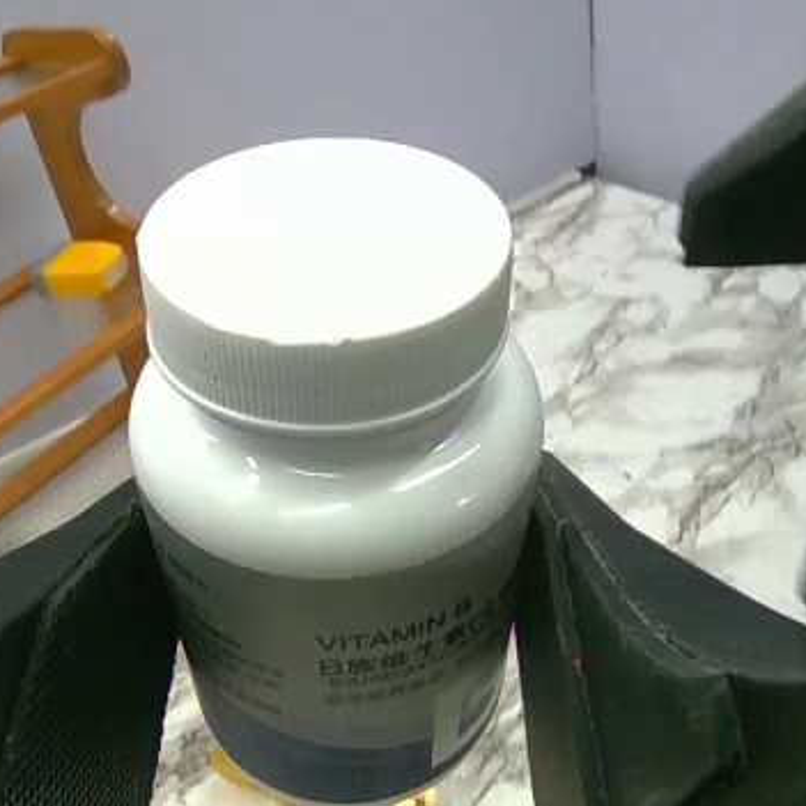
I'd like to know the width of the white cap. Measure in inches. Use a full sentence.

The width across the white cap works out to 1.4 in.

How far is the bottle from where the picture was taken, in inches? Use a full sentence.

The z-distance from the camera to the bottle is 3.4 in.

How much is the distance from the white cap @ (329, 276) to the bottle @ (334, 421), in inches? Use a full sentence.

From the white cap @ (329, 276) to the bottle @ (334, 421) it is 0.5 in.

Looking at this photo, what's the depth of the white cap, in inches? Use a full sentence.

In this image, the depth of the white cap is roughly 3.4 in.

